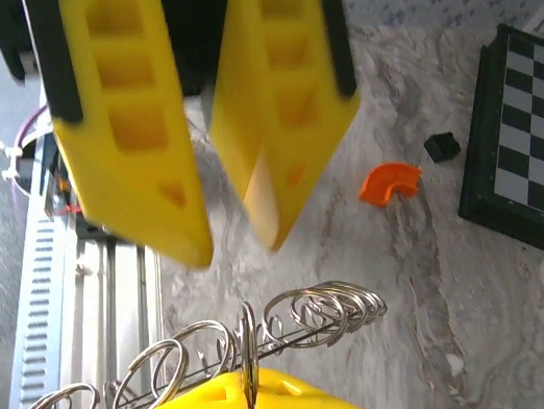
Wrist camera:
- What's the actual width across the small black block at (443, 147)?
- Approximately 3.6 cm
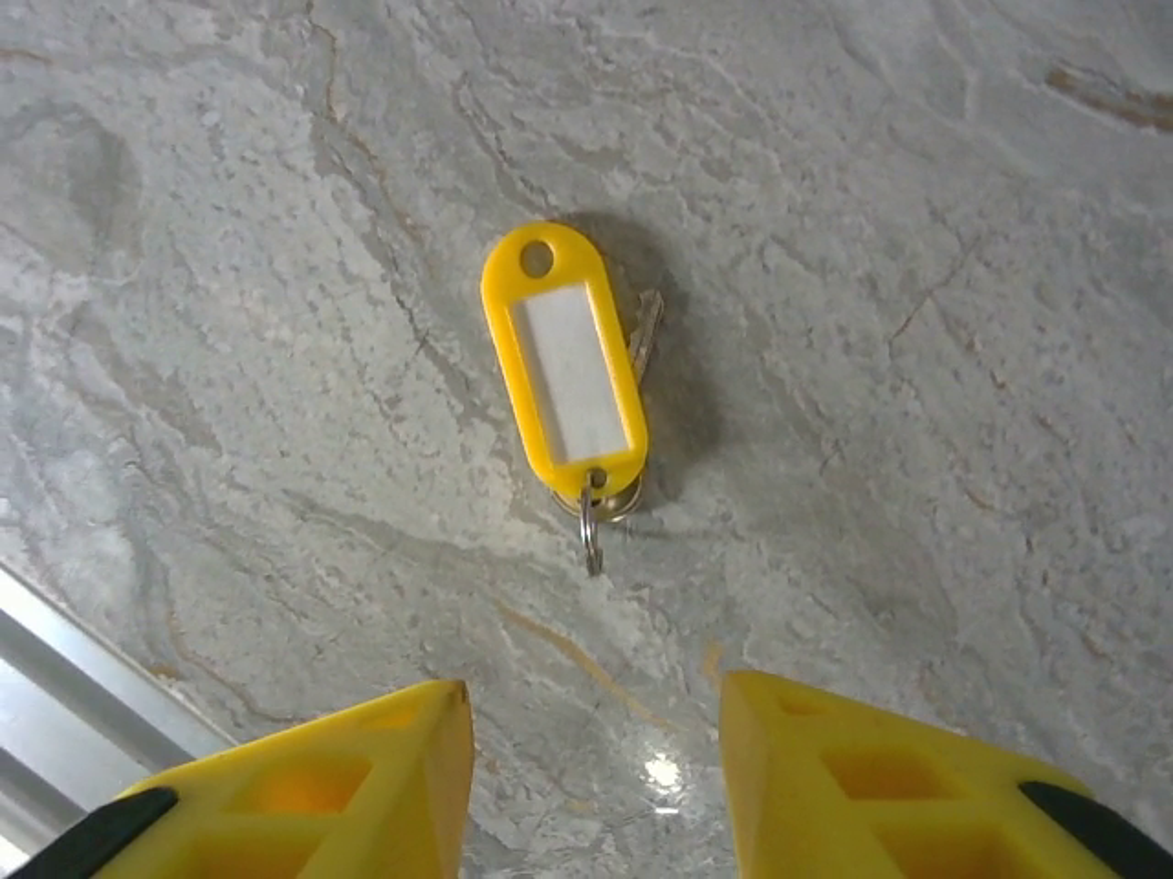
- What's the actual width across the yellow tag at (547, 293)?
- Approximately 2.2 cm
